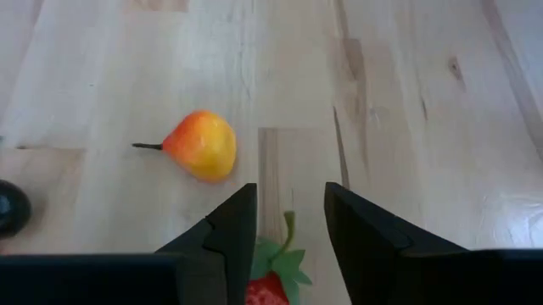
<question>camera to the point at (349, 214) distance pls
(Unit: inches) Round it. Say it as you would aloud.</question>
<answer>Three inches.</answer>
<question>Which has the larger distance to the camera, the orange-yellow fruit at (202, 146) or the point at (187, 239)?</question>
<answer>The orange-yellow fruit at (202, 146).</answer>
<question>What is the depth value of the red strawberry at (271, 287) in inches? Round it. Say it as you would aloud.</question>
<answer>Four inches.</answer>
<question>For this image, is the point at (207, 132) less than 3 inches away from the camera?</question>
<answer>No.</answer>
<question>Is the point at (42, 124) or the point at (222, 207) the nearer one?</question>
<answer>The point at (222, 207).</answer>
